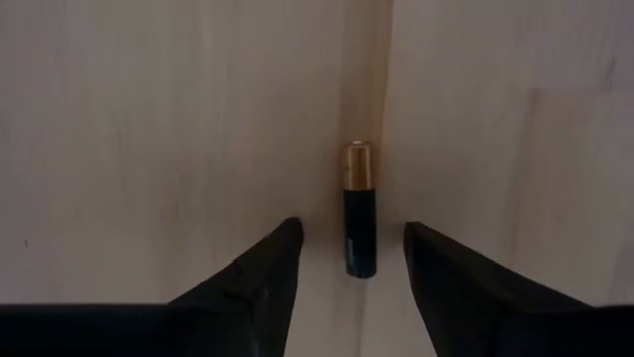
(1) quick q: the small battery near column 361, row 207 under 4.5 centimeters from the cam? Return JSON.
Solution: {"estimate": false}
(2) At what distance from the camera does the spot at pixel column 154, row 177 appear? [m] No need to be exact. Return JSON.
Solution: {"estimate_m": 0.10}
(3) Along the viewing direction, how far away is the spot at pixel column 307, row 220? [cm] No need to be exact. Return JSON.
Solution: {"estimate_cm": 10}
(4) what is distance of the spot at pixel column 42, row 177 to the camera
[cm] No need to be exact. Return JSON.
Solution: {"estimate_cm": 9}
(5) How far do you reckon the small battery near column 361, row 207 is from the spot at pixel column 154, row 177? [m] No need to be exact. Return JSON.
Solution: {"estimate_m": 0.06}
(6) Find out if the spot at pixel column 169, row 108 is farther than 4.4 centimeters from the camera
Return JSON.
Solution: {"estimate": true}
